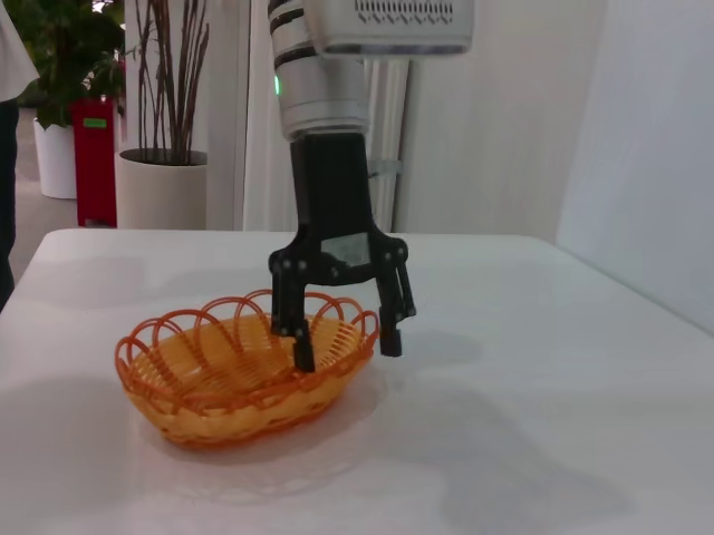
depth of the potted plant at (169, 184) = 6.9 feet.
the basket at (213, 385) camera range = 1.4 feet.
point-to-point distance the spot at (329, 416)–the potted plant at (169, 184) = 6.0 feet.
the spot at (329, 416) distance from lens = 1.4 feet.
Distance (the spot at (232, 76), the basket at (213, 385)) = 4.9 feet.
